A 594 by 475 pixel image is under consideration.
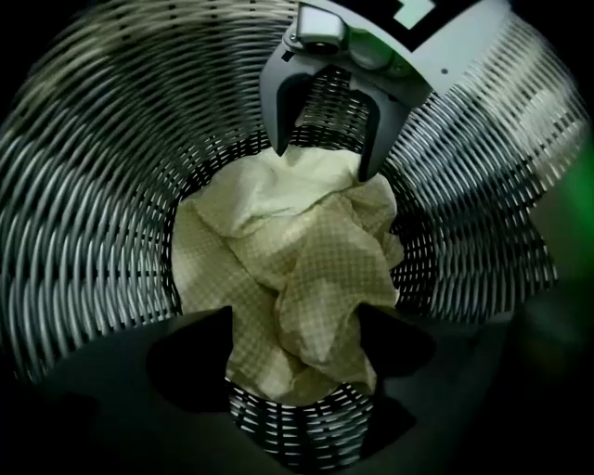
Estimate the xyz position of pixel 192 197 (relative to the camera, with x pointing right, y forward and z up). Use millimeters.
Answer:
(-128, 146, 54)

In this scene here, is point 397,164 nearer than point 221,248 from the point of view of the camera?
No

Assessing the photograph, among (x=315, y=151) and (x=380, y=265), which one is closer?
(x=380, y=265)

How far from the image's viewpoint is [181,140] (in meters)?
0.102

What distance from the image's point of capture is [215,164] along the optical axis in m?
0.162

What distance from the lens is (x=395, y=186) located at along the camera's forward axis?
0.175 m

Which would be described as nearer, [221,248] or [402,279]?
[221,248]

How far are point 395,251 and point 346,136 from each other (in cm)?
18.8

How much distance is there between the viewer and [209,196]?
15.1 cm

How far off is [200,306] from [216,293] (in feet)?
0.055

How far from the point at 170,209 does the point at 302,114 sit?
18.5 cm

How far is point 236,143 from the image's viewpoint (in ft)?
0.528

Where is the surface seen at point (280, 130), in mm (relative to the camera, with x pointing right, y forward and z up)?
(-16, 118, 110)

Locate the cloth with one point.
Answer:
(297,269)

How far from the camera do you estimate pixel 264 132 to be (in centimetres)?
17.1

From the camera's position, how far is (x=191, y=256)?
0.116 m

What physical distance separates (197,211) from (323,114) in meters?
0.223

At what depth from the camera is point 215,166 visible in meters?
0.164
